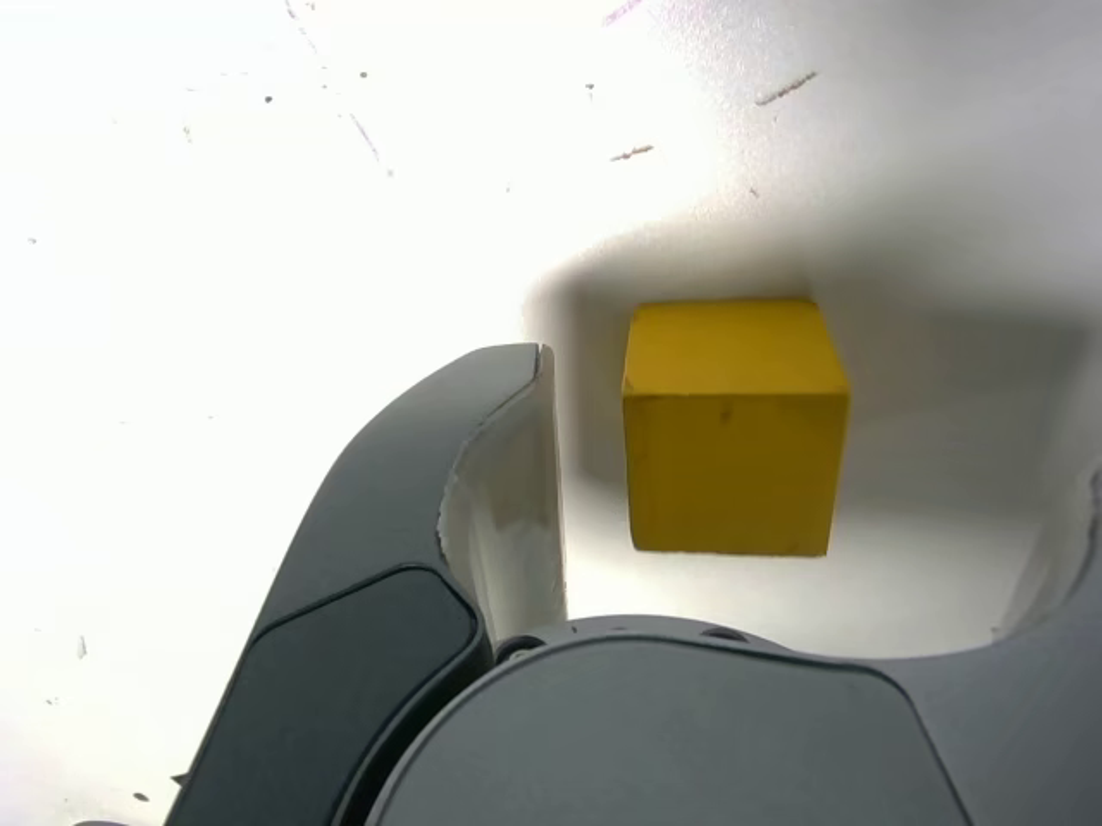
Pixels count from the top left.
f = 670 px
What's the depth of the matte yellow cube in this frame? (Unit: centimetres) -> Around 12.3 cm.
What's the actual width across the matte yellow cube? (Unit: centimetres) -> The matte yellow cube: about 4.0 cm.
